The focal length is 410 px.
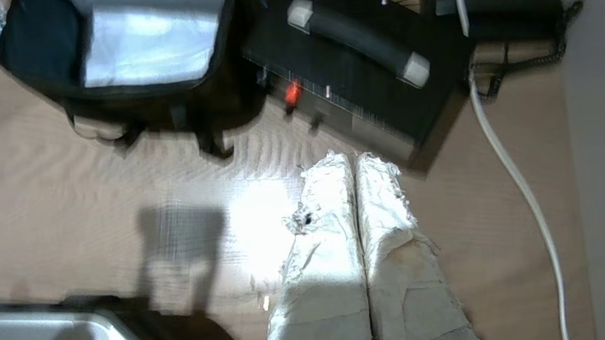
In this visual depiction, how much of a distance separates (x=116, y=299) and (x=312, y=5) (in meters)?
0.522

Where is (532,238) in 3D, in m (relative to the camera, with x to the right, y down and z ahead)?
(0.353, 0.105, 0.617)

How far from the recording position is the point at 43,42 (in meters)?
0.632

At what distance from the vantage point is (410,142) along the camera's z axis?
1.697ft

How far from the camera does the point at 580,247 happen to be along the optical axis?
1.998 ft

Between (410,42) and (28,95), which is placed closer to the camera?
(410,42)

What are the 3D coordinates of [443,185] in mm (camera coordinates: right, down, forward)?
(222, 26, 646)

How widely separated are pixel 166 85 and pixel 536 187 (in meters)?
0.562

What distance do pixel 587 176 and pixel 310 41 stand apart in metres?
0.452

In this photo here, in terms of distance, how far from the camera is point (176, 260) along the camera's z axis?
645 millimetres

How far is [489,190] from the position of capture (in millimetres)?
637

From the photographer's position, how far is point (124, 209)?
0.672m

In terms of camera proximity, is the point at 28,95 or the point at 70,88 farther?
the point at 28,95

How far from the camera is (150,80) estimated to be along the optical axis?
0.715 metres

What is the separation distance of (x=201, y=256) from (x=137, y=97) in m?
0.255

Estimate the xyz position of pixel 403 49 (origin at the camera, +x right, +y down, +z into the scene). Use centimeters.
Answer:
(12.9, -15.2, 53.3)

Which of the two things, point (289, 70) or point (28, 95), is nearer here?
point (289, 70)

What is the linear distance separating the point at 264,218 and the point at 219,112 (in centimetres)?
17.6

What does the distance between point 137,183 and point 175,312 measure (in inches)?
8.46

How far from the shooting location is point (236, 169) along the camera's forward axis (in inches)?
26.60

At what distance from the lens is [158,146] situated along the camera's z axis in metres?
0.694
